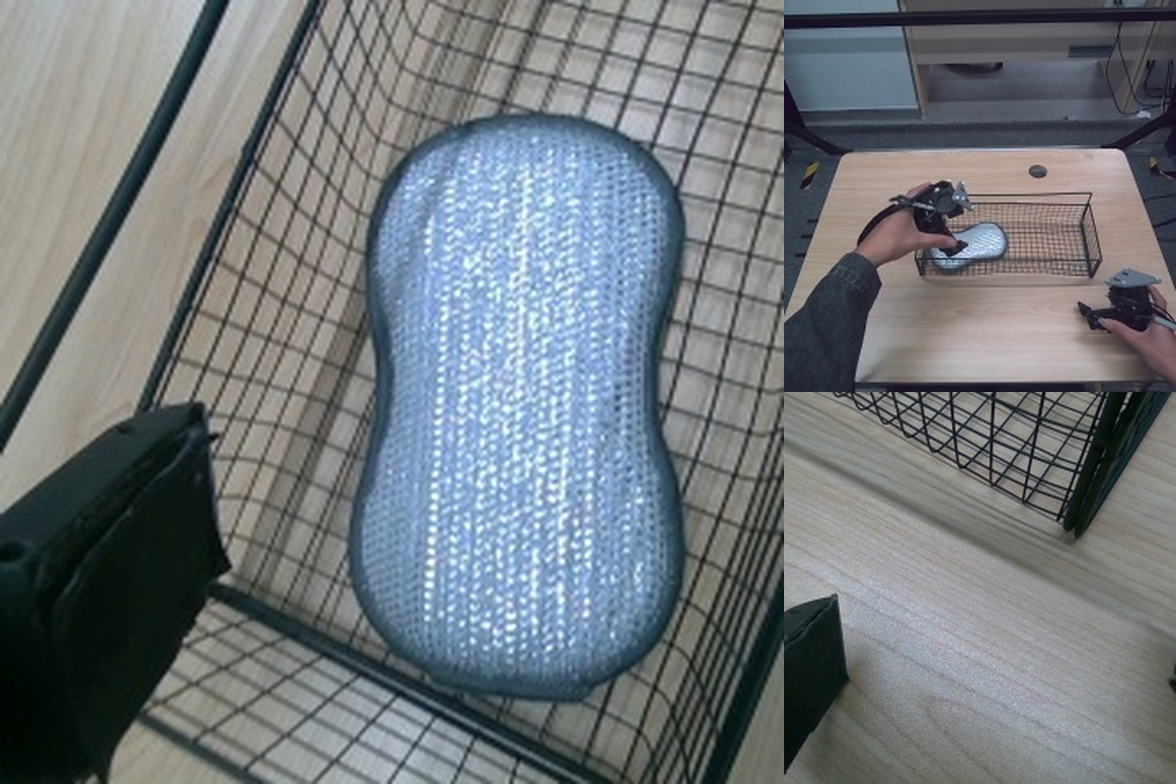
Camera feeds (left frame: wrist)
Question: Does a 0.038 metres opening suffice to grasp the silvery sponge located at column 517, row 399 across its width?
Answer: nope

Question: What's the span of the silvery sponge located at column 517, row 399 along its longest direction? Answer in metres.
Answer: 0.173

